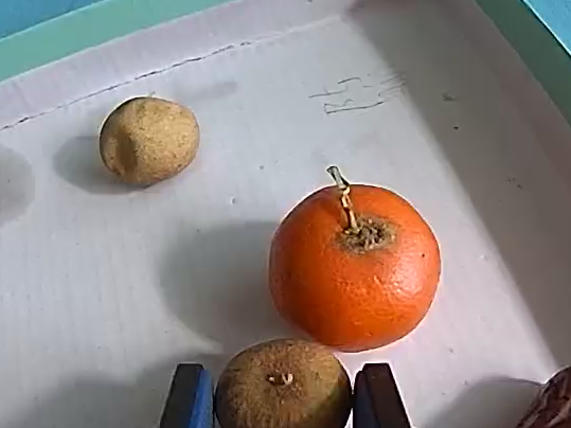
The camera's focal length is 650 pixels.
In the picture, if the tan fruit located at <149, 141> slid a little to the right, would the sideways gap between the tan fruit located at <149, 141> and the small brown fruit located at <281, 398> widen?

No

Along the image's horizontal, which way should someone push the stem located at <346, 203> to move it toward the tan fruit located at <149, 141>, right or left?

Left

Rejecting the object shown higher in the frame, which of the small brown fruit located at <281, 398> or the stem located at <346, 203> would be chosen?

The small brown fruit

